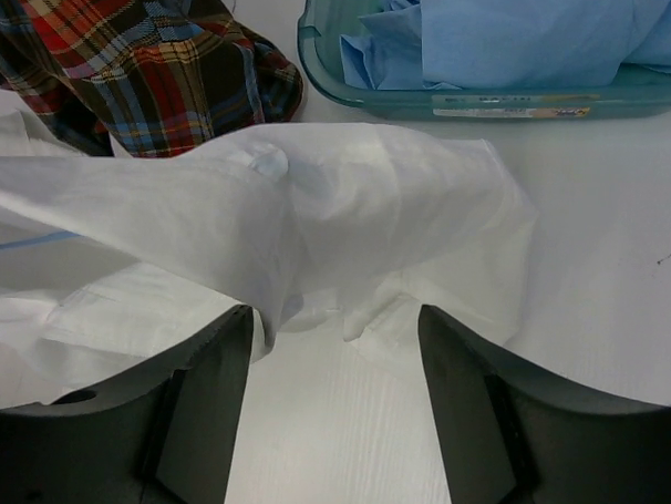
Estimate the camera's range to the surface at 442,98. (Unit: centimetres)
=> Depth: 35.0 centimetres.
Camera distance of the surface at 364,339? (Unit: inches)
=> 15.7 inches, roughly.
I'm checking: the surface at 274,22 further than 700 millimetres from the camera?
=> no
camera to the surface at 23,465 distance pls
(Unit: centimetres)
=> 4.7 centimetres from the camera.
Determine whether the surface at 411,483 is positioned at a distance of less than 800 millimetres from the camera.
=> yes
